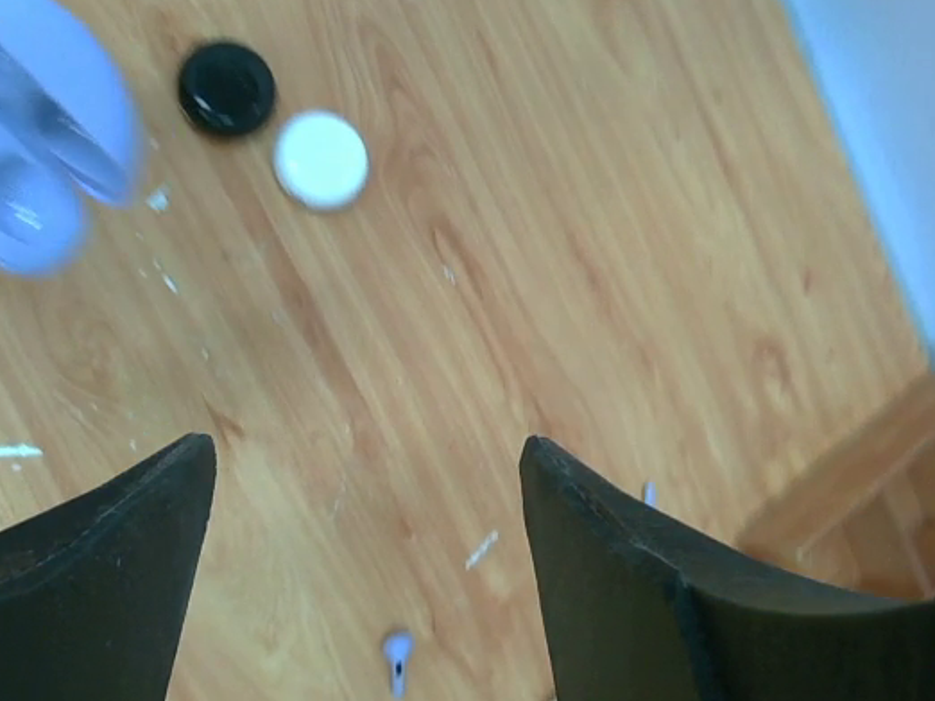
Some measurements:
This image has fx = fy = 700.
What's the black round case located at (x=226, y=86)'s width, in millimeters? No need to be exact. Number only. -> 48
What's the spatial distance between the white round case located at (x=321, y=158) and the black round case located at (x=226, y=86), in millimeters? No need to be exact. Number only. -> 57
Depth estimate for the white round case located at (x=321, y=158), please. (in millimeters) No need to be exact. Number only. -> 354
